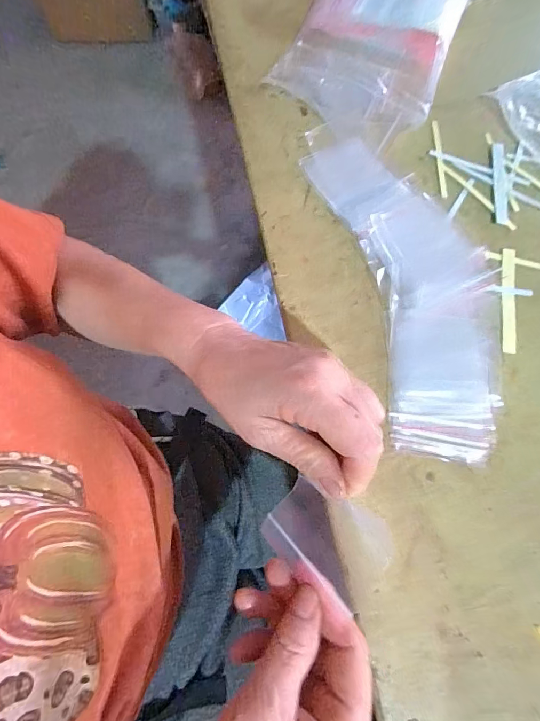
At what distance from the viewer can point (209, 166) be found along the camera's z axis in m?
1.359

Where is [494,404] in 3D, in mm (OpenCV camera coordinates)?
(175, 34, 294)

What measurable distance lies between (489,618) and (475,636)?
1.5 cm

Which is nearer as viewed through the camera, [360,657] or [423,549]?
[360,657]

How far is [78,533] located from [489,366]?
32.0 cm

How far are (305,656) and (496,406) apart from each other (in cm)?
22.2

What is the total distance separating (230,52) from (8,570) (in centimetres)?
52.6

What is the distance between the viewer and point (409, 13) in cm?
40.9

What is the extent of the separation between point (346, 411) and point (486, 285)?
219 millimetres

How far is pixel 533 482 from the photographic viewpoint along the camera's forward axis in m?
0.279

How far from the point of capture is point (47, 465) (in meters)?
0.224

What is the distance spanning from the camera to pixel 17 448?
212mm

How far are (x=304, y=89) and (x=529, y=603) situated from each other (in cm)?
49.0

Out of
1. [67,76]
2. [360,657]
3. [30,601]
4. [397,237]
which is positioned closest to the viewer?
[360,657]

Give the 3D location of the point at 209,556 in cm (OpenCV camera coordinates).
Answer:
(-6.4, 21.0, 40.3)

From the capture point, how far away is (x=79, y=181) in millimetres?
1343

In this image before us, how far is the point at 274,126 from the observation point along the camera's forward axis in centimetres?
39.5

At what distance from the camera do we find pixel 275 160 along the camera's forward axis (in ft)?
1.245

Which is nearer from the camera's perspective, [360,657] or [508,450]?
[360,657]

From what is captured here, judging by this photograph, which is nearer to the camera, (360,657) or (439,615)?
(360,657)

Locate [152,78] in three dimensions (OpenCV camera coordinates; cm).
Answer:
(-45.5, -109.0, 145.7)

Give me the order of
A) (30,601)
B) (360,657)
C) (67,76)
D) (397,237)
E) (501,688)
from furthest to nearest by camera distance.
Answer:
(67,76) → (397,237) → (501,688) → (30,601) → (360,657)

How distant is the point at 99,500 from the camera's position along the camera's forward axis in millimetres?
250
